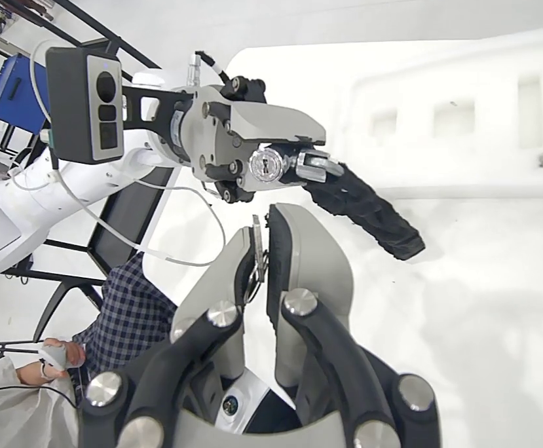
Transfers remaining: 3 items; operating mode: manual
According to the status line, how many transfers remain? 3 items
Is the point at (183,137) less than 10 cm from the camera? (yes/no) No.
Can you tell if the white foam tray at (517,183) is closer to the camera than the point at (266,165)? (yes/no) No.
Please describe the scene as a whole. Two robotic grippers meet above a white work surface, and the one opposite the camera holds a dark, elongated object with a metallic part at its end. A pale tray with recesses rests on the surface. Part of a seated person is visible at the lower left, near a dark metal frame.
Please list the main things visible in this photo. Two robot grippers, a camera, a dark object, a white table, a white tray, cables and a person.
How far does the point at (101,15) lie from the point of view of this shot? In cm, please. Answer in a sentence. As far as I can tell, the point at (101,15) is 322.4 cm from the camera.
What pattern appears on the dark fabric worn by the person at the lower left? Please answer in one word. Checkered
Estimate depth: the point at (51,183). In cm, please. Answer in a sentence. As far as I can tell, the point at (51,183) is 35.6 cm from the camera.
